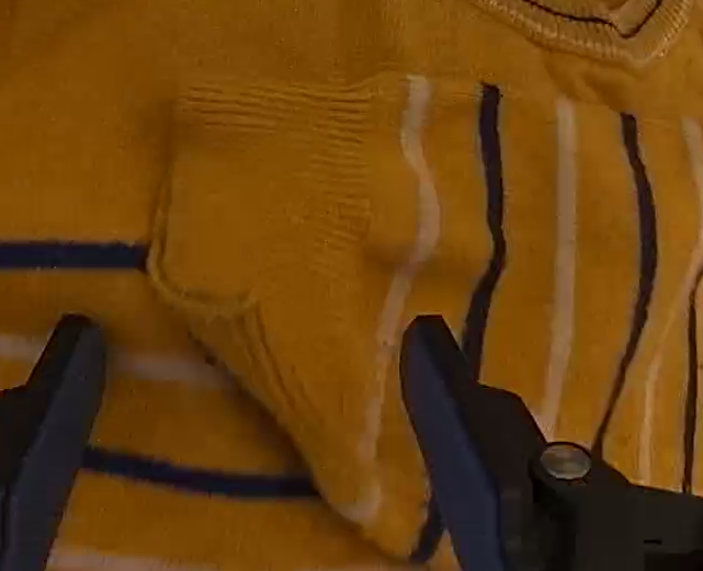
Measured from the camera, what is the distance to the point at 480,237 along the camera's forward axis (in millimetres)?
156

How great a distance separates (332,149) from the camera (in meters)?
0.142

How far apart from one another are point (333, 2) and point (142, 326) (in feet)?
0.304

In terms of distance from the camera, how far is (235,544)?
0.405ft

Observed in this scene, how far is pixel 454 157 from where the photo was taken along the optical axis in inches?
6.11

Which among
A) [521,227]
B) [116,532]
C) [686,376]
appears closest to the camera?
[116,532]

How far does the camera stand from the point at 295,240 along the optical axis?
5.35 inches

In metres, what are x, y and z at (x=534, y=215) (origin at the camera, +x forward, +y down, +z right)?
(0.164, -0.016, 0.046)

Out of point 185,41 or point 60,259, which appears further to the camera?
point 185,41

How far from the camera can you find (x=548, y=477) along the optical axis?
3.25 inches

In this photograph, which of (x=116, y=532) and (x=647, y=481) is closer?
(x=116, y=532)

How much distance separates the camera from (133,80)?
13.3cm

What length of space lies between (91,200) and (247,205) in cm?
3.1

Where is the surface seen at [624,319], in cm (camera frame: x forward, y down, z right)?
(17.2, 1.2, 7.4)

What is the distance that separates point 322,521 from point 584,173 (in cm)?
10.9

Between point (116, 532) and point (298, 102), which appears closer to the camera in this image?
point (116, 532)

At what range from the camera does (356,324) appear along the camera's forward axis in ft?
0.456

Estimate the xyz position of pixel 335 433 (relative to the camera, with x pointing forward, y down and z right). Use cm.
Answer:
(13.2, 2.9, -0.3)

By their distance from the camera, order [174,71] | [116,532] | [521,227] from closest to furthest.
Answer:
[116,532] < [174,71] < [521,227]

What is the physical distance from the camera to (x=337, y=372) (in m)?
0.134

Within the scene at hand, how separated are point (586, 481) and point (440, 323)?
1.75 inches

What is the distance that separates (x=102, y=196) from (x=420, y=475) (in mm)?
87

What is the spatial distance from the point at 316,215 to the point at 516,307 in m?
0.055
